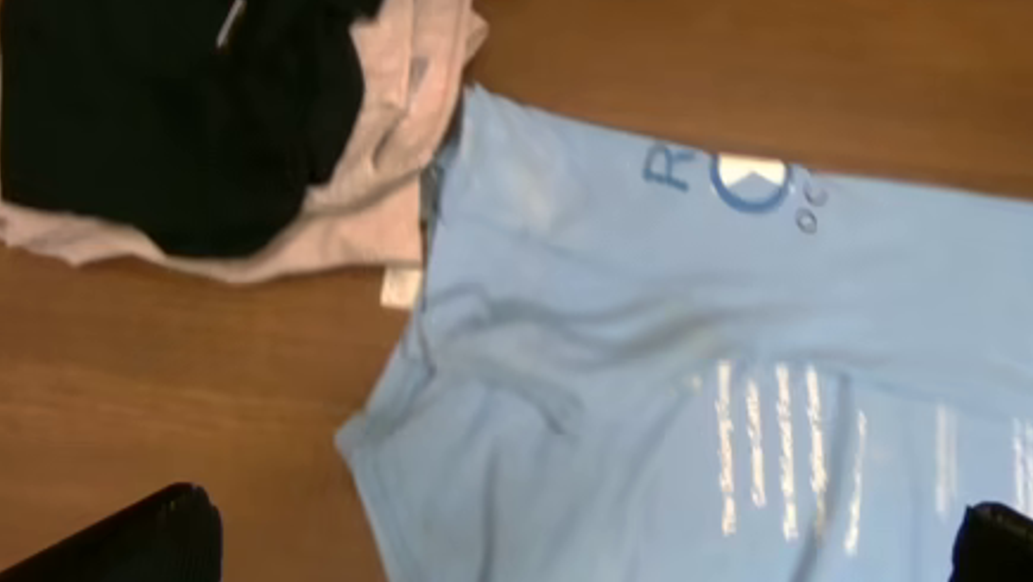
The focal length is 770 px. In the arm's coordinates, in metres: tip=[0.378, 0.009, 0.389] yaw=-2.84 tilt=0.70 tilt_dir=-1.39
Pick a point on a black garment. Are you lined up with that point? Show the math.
Black garment: at (174, 134)
Where the gripper would land if lowered straight down: (521, 462)
Offset right in the picture ≈ -0.184 m
Offset up in the picture ≈ 0.161 m
Picture right, in the arm's axes = (cos(yaw), sin(yaw)) = (cos(-2.84), sin(-2.84)) = (-0.955, -0.297)
Picture up, in the arm's axes = (-sin(yaw), cos(yaw)) = (0.297, -0.955)
Move = offset right · picture right + offset up · picture up = -0.184 · (-0.955, -0.297) + 0.161 · (0.297, -0.955) = (0.224, -0.099) m
Goal = tip + move = (0.378, 0.009) + (0.224, -0.099) = (0.602, -0.090) m
Distance to move = √(0.224² + (-0.099)²) = 0.245 m
Lined up (within 0.02 m)? 0.245 ≥ 0.02, so no
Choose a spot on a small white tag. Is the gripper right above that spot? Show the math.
Small white tag: at (402, 276)
Where the gripper would land if lowered straight down: (521, 462)
Offset right in the picture ≈ -0.081 m
Offset up in the picture ≈ 0.116 m
Picture right, in the arm's axes = (cos(yaw), sin(yaw)) = (cos(-2.84), sin(-2.84)) = (-0.955, -0.297)
Picture up, in the arm's axes = (-sin(yaw), cos(yaw)) = (0.297, -0.955)
Move = offset right · picture right + offset up · picture up = -0.081 · (-0.955, -0.297) + 0.116 · (0.297, -0.955) = (0.112, -0.087) m
Goal = tip + move = (0.378, 0.009) + (0.112, -0.087) = (0.490, -0.078) m
Distance to move = √(0.112² + (-0.087)²) = 0.142 m
Lined up (within 0.02 m)? 0.142 ≥ 0.02, so no
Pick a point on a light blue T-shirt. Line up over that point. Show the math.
Light blue T-shirt: at (749, 359)
Where the gripper would land if lowered straight down: (521, 462)
Offset right in the picture ≈ 0.147 m
Offset up in the picture ≈ 0.067 m
Picture right, in the arm's axes = (cos(yaw), sin(yaw)) = (cos(-2.84), sin(-2.84)) = (-0.955, -0.297)
Picture up, in the arm's axes = (-sin(yaw), cos(yaw)) = (0.297, -0.955)
Move = offset right · picture right + offset up · picture up = 0.147 · (-0.955, -0.297) + 0.067 · (0.297, -0.955) = (-0.120, -0.108) m
Goal = tip + move = (0.378, 0.009) + (-0.120, -0.108) = (0.258, -0.099) m
Distance to move = √((-0.120)² + (-0.108)²) = 0.161 m
Already lined up (within 0.02 m)? 0.161 ≥ 0.02, so no
